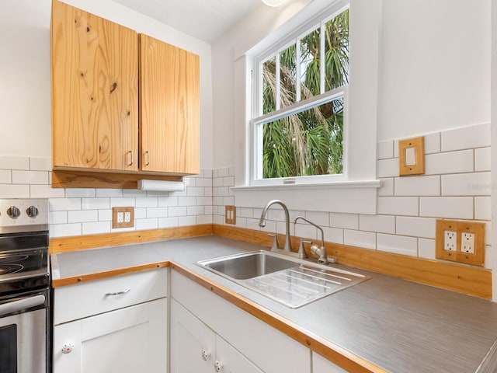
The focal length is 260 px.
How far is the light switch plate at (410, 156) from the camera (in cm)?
99.3
